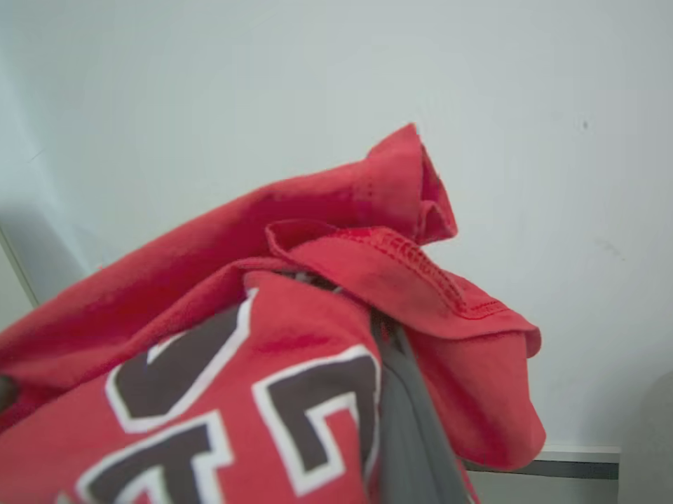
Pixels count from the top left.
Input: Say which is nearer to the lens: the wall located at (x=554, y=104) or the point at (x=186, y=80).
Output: The wall located at (x=554, y=104) is the nearer one.
